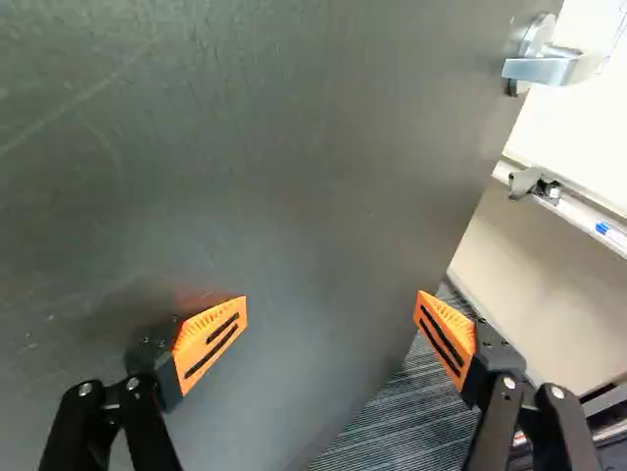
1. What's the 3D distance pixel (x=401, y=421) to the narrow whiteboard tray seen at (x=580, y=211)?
84.8 centimetres
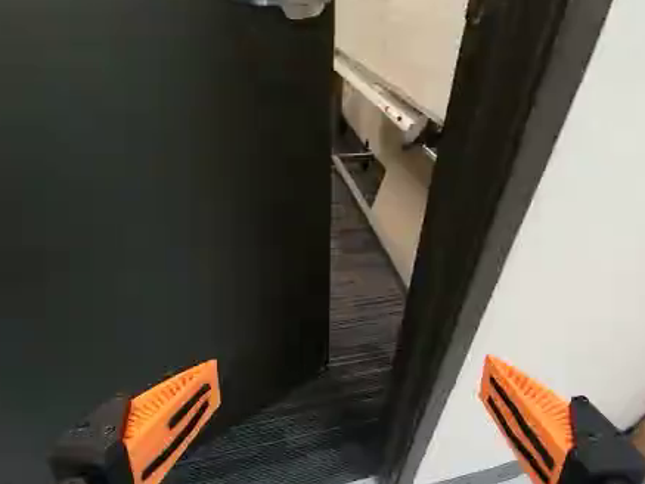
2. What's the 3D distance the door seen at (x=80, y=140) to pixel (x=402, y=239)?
129.0 centimetres
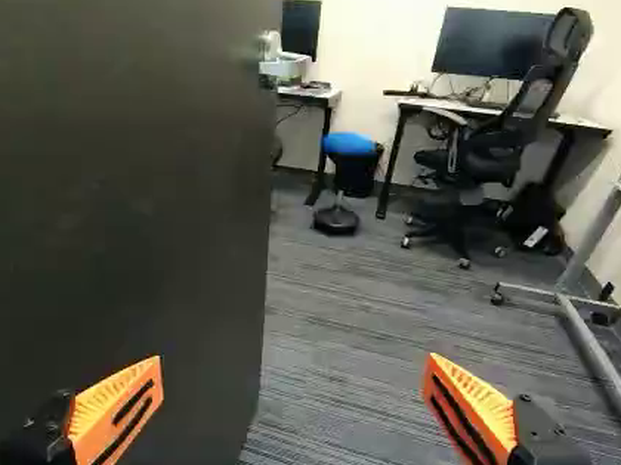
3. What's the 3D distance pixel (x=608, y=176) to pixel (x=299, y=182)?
217.3 centimetres
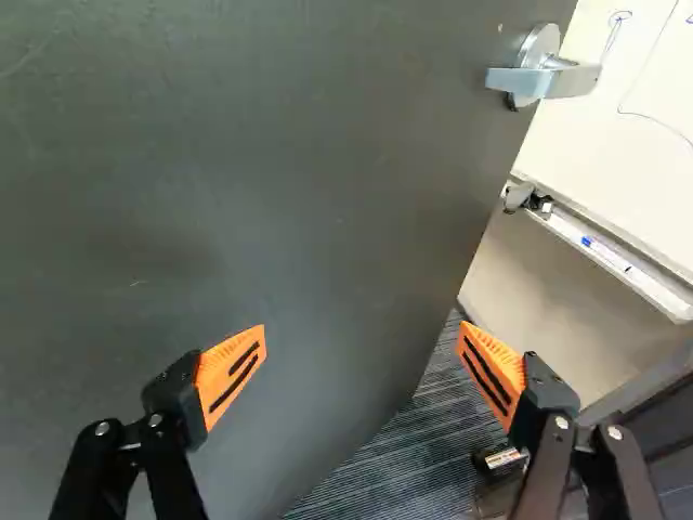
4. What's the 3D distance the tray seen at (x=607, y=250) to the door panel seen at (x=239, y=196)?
79.2 centimetres
